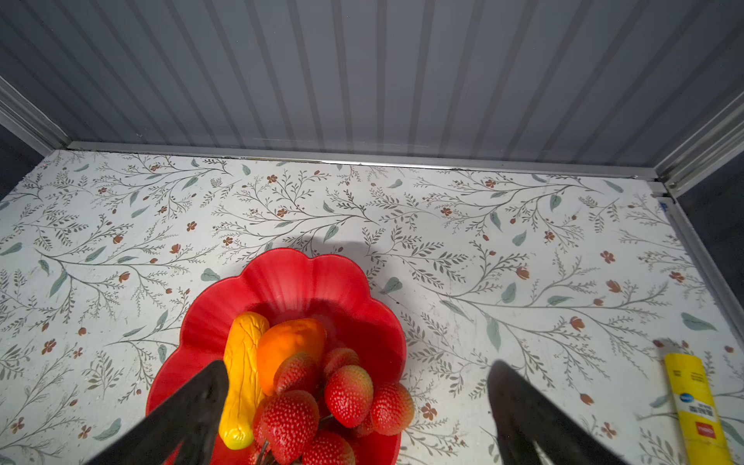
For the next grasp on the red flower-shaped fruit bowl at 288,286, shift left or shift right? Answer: left
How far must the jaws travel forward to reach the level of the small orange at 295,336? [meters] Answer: 0.124 m
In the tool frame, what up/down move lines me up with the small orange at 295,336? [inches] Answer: down: 4.7 in
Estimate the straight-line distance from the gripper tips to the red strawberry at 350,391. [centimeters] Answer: 12.5 cm
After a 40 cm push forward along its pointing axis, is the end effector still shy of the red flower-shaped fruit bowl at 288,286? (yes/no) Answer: no
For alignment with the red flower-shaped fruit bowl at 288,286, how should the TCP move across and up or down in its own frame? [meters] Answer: left: 0.087 m, down: 0.128 m
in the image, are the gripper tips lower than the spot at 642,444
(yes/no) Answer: no
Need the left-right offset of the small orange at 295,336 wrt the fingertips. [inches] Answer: left: 2.4 in
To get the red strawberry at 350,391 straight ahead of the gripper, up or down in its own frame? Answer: down
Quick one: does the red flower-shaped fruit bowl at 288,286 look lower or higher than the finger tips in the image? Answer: higher
